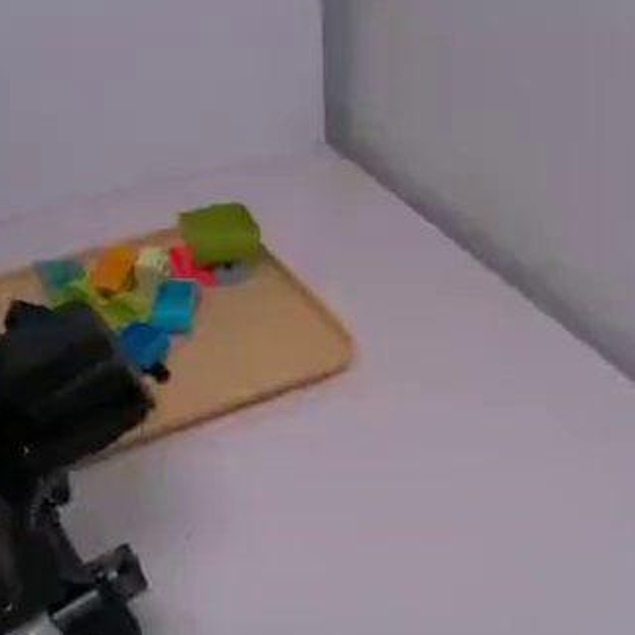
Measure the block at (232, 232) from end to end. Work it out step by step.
Actual span ≈ 6.7 cm
Edges: (185, 238), (259, 229)
Span in pixels = √((259 − 185)² + (238 − 229)²) = 75 px
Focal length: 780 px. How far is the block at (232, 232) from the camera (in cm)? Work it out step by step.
Distance = focal length × actual span ÷ span in pixels = 780 × 6.7 ÷ 75 = 69.7 cm
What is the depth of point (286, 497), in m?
0.50
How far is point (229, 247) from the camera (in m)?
0.69
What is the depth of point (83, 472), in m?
0.53
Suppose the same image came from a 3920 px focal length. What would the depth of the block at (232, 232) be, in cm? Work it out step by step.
Distance = focal length × actual span ÷ span in pixels = 3920 × 6.7 ÷ 75 = 350.2 cm
